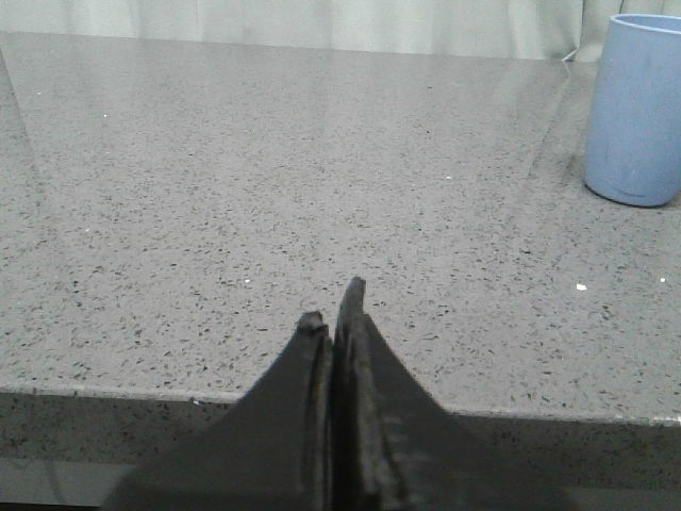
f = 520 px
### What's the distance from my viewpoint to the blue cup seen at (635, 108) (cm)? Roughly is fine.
31 cm.

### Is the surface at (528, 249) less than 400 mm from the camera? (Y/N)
Y.

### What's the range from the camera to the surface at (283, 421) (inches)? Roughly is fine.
3 in.

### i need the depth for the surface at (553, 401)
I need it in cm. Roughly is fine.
19 cm.

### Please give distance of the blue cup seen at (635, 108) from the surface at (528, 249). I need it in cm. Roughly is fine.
11 cm.

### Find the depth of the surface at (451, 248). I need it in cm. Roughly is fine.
28 cm.

